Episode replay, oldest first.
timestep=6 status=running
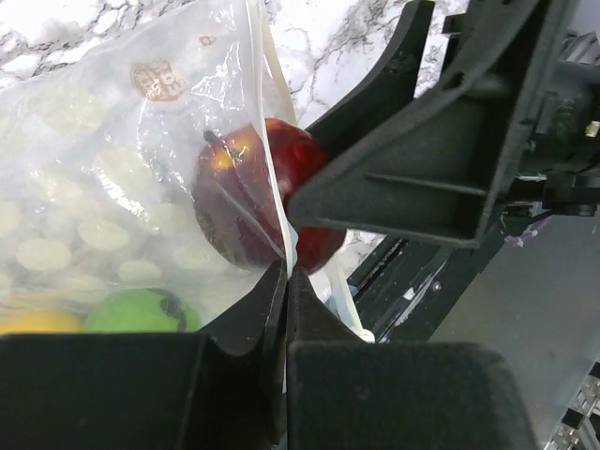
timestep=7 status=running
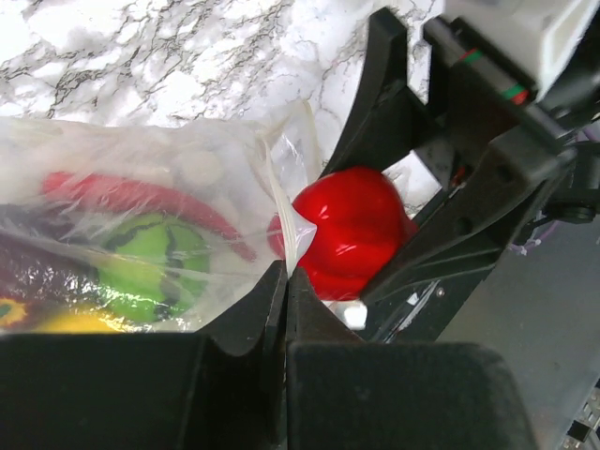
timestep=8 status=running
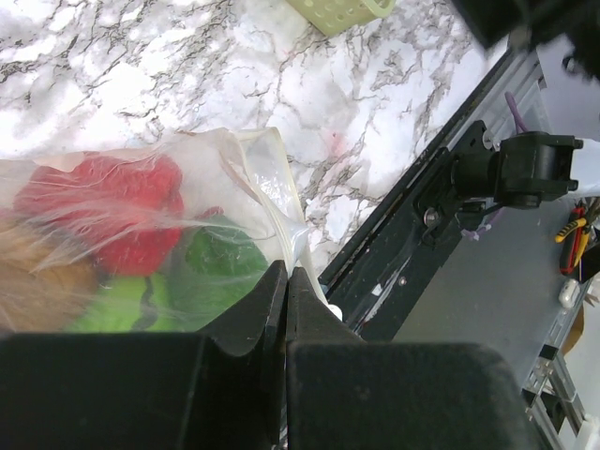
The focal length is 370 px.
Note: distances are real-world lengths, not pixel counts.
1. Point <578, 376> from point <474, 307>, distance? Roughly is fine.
Going straight from point <578, 376> to point <474, 307> covers 0.53 meters.
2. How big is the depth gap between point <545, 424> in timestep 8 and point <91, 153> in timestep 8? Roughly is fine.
Point <545, 424> in timestep 8 is more remote from the camera than point <91, 153> in timestep 8 by 0.48 meters.
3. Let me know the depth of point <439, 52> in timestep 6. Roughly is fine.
Measured from the camera, point <439, 52> in timestep 6 is 0.44 meters away.
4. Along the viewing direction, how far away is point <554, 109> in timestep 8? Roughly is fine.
Looking through the camera, point <554, 109> in timestep 8 is about 0.68 meters away.
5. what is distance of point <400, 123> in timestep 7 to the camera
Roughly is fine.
The camera sees point <400, 123> in timestep 7 at a depth of 0.21 meters.
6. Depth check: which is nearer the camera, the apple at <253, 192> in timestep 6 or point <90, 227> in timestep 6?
In the depth comparison of the apple at <253, 192> in timestep 6 and point <90, 227> in timestep 6, the closer one is the apple at <253, 192> in timestep 6.
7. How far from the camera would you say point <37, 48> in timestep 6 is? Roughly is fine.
The range from the camera to point <37, 48> in timestep 6 is 0.26 meters.
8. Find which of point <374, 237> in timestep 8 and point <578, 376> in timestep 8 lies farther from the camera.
From the camera's viewpoint, the farther of point <374, 237> in timestep 8 and point <578, 376> in timestep 8 is point <578, 376> in timestep 8.
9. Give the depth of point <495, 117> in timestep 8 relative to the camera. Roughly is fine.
From the lens, point <495, 117> in timestep 8 is about 0.59 meters away.
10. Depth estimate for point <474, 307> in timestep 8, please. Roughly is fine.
Measured from the camera, point <474, 307> in timestep 8 is 0.59 meters away.
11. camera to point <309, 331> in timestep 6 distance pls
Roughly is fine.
Point <309, 331> in timestep 6 has a depth from the camera of 0.08 meters.
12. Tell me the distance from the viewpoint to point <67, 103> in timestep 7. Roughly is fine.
The distance between the lens and point <67, 103> in timestep 7 is 0.28 meters.
